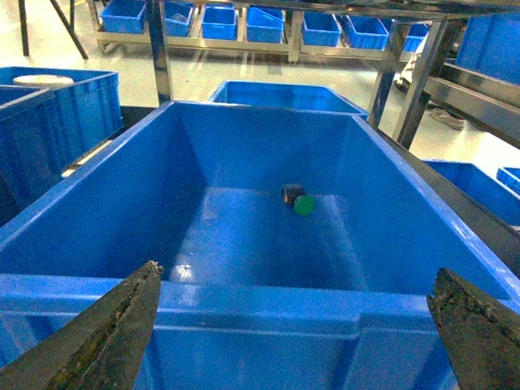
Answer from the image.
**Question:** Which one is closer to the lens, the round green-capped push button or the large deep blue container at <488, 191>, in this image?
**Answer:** round green-capped push button

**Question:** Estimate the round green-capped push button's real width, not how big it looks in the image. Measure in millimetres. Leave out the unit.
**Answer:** 38

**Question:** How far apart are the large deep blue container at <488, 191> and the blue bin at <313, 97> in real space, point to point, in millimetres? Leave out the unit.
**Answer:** 728

